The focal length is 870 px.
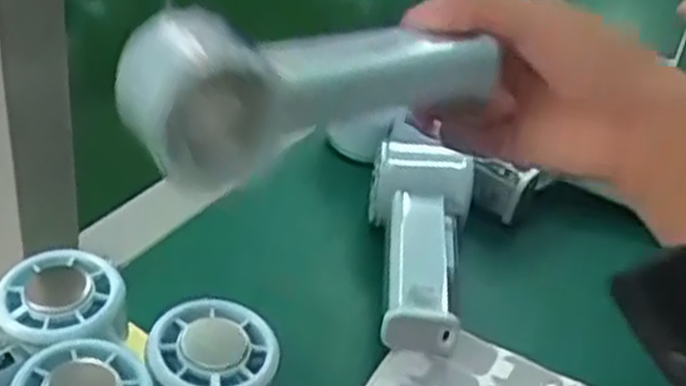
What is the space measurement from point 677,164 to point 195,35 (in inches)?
7.86

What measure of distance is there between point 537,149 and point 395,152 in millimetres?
156

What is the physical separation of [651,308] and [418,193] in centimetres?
20.4

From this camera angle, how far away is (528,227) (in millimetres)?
601

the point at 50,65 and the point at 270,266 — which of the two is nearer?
the point at 50,65

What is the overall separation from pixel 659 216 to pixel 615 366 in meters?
0.309

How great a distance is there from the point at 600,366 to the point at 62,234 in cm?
41.6

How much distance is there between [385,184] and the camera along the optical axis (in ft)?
1.705

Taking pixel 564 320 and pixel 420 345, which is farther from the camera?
pixel 564 320

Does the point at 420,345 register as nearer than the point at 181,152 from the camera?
No

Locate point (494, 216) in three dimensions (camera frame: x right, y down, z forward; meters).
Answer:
(0.103, 0.016, 0.597)

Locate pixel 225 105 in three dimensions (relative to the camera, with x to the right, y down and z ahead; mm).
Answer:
(-45, -33, 333)

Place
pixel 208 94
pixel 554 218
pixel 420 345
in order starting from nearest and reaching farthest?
1. pixel 208 94
2. pixel 420 345
3. pixel 554 218

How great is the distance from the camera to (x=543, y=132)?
1.211 feet

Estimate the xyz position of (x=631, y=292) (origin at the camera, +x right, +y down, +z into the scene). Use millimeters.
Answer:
(110, 38, 337)

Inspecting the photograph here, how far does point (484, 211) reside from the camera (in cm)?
59.6

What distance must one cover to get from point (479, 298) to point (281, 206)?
0.161 meters

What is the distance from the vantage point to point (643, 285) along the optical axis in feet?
1.106

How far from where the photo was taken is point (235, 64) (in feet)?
1.071

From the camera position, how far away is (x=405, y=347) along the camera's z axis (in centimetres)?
46.1

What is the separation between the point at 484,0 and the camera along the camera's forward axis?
348mm

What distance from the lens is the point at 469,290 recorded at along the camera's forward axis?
61.2cm

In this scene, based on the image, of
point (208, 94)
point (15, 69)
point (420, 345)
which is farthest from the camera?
point (420, 345)
